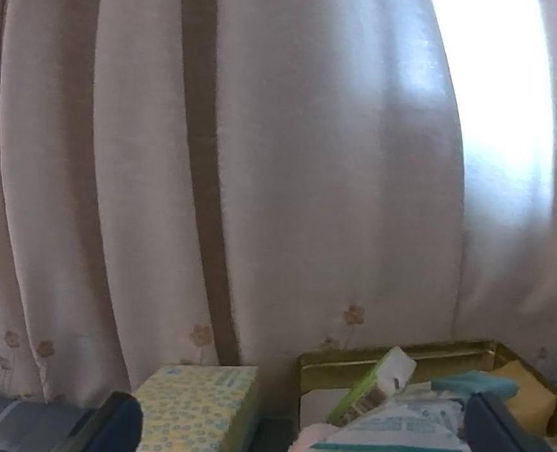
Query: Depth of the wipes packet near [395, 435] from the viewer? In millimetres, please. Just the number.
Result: 136
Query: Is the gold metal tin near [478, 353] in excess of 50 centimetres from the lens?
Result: no
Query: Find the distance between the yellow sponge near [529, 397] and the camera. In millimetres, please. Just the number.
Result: 217
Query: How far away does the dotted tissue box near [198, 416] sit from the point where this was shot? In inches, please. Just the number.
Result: 8.9
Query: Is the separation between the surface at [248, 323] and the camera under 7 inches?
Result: no
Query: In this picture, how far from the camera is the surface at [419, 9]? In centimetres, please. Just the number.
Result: 26.6
